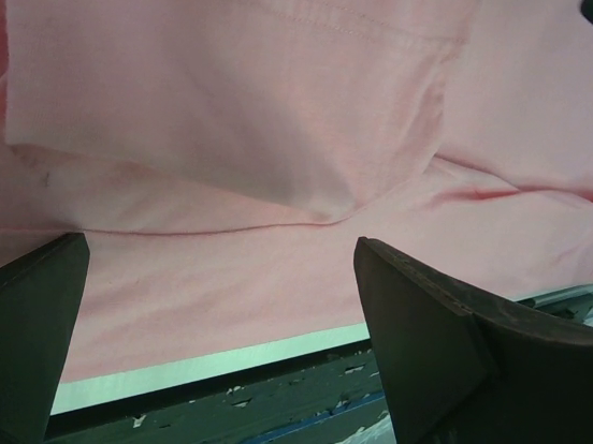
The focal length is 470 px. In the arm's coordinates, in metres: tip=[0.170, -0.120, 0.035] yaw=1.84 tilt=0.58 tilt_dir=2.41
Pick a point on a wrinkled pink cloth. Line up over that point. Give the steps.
Wrinkled pink cloth: pixel (226, 98)
Spot straight below the gripper: (186, 207)
Gap right in the picture ≈ 0.015 m
Gap up in the picture ≈ 0.039 m
Picture right, in the arm's axes = (cos(yaw), sin(yaw)) = (cos(1.84), sin(1.84)) = (-0.266, 0.964)
Picture up, in the arm's axes = (-sin(yaw), cos(yaw)) = (-0.964, -0.266)
Move = gap right × picture right + gap up × picture up = 0.015 × (-0.266, 0.964) + 0.039 × (-0.964, -0.266) = (-0.042, 0.004) m
Goal = tip + move = (0.170, -0.120) + (-0.042, 0.004) = (0.128, -0.116) m
Length of the move = √((-0.042)² + 0.004²) = 0.042 m
Lined up before moving (within 0.02 m)? 0.042 ≥ 0.02, so no
